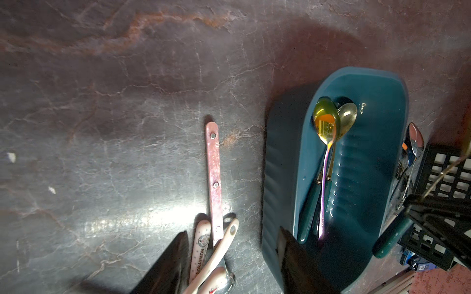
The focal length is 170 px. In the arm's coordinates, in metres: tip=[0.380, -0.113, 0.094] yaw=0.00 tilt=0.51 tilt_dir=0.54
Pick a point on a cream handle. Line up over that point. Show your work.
Cream handle: pixel (224, 243)
Where the gripper would land: (199, 183)
Error right in the picture ≈ 0.021 m
Error up in the picture ≈ -0.063 m
Picture right, in the arm's axes = (cos(yaw), sin(yaw)) = (cos(0.00), sin(0.00)) = (1.000, 0.000)
Picture up, in the arm's axes = (-sin(yaw), cos(yaw)) = (0.000, 1.000)
Move = error right · picture right + error up · picture up = 0.021 · (1.000, 0.000) + (-0.063) · (0.000, 1.000) = (0.021, -0.063) m
New position = tip + move = (0.380, -0.113) + (0.021, -0.063) = (0.401, -0.176) m
Distance to move = √(0.021² + (-0.063)²) = 0.066 m
Lined up already (within 0.02 m)? 0.066 ≥ 0.02, so no
